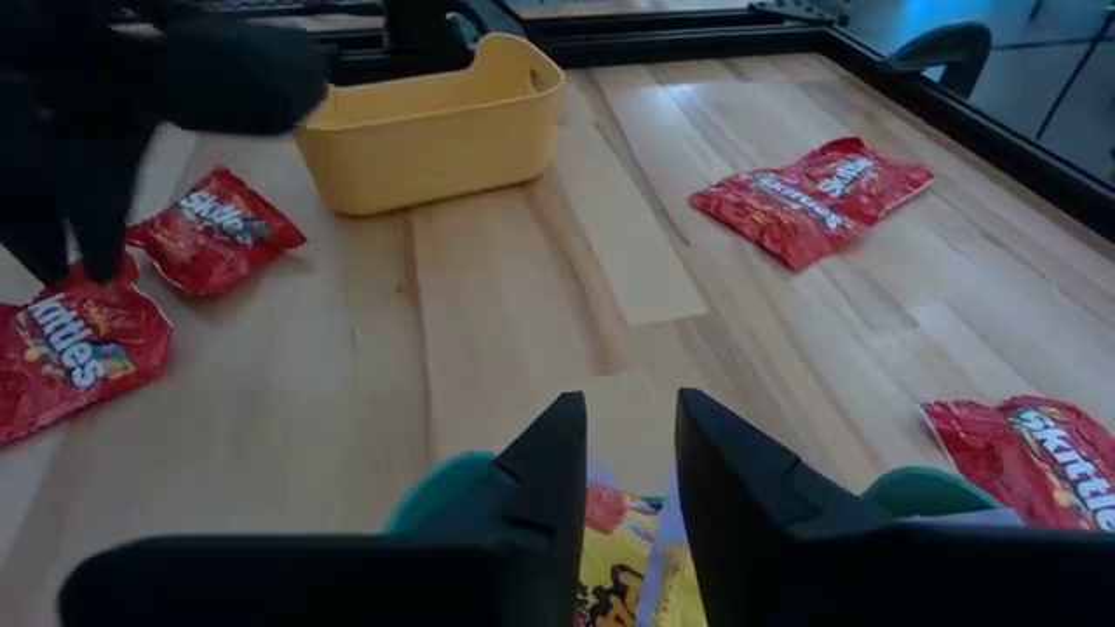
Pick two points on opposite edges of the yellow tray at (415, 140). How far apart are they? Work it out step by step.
Physical size: about 13.9 cm
Edge pixels: (310, 173), (560, 89)
Size in pixels = sqrt((560 - 310)^2 + (173 - 89)^2) = 264 px
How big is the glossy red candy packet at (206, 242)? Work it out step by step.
Physical size: about 5.9 cm
Edge pixels: (161, 274), (266, 201)
Size in pixels = sqrt((266 - 161)^2 + (274 - 201)^2) = 128 px
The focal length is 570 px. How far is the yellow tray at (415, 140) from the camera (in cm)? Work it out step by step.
Depth = focal length * physical size / size in pixels = 570 * 13.9 / 264 = 30.0 cm
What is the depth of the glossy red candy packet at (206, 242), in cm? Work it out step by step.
Depth = focal length * physical size / size in pixels = 570 * 5.9 / 128 = 26.3 cm
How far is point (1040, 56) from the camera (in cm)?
286.0
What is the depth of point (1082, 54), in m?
2.88
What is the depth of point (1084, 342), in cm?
26.2
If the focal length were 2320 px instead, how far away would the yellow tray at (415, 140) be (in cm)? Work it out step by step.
Depth = focal length * physical size / size in pixels = 2320 * 13.9 / 264 = 122.2 cm
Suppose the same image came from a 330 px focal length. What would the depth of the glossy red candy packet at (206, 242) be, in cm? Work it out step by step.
Depth = focal length * physical size / size in pixels = 330 * 5.9 / 128 = 15.2 cm
